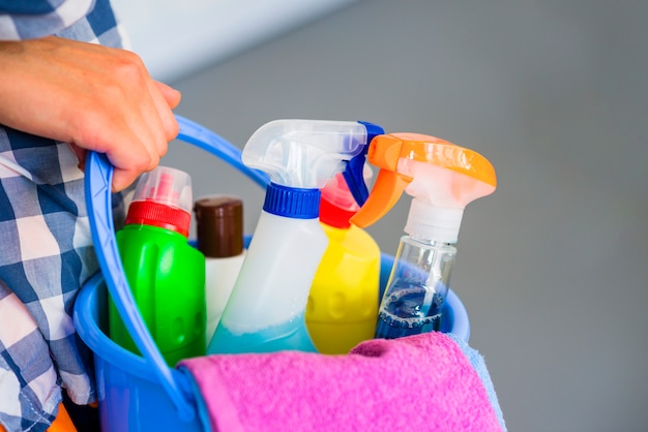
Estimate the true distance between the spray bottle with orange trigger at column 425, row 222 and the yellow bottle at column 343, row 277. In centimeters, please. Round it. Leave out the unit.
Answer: 10
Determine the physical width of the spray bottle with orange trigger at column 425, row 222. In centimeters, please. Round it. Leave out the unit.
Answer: 8
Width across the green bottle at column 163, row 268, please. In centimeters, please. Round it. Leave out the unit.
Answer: 6
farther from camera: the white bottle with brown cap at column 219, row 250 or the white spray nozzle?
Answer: white bottle with brown cap
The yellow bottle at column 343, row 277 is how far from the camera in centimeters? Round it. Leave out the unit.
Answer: 72
